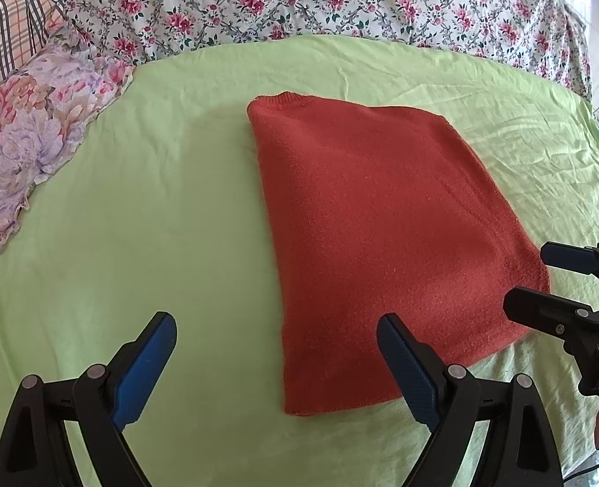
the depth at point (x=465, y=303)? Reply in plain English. It's roughly 6.6 in from the lens.
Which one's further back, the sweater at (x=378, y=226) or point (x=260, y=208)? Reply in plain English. It's point (x=260, y=208).
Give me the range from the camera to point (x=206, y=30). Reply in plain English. Looks like 14.3 in.
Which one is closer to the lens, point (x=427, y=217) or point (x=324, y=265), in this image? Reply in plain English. Point (x=324, y=265), I think.
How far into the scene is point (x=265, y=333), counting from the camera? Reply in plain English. Roughly 7.5 in.
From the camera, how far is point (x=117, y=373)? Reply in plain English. Looks like 2.5 in.
